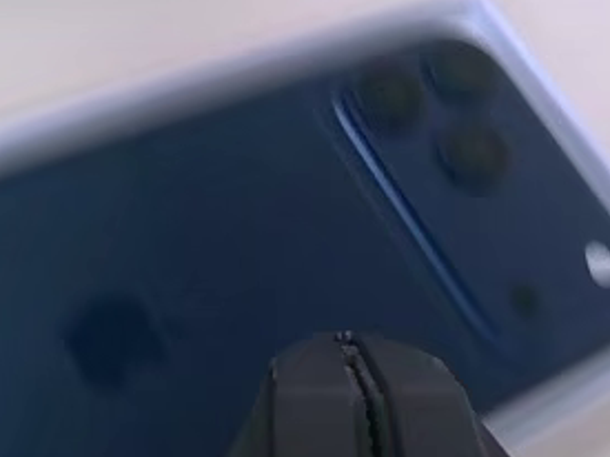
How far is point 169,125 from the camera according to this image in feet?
0.580

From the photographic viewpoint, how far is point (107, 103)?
17.7 cm

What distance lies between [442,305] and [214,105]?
0.062 meters

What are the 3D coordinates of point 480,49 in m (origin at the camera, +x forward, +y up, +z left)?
(0.208, 0.041, -0.040)

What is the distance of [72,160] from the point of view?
16.7cm

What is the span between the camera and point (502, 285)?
17.6cm

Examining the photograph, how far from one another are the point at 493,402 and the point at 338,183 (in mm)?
53

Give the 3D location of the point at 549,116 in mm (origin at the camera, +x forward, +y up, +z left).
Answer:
(202, 25, -55)

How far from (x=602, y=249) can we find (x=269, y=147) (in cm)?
7.3

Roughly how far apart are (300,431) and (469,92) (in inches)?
5.63

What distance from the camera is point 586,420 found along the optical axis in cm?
16.7

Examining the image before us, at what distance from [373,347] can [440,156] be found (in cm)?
11.0

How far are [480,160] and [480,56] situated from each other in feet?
0.098

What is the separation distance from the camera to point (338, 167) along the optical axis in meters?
0.180

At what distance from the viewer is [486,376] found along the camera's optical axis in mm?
166

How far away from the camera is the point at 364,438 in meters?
0.070

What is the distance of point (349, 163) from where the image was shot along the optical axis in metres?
0.182

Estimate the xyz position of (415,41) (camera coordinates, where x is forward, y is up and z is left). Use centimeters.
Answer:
(20.5, 4.2, -2.5)
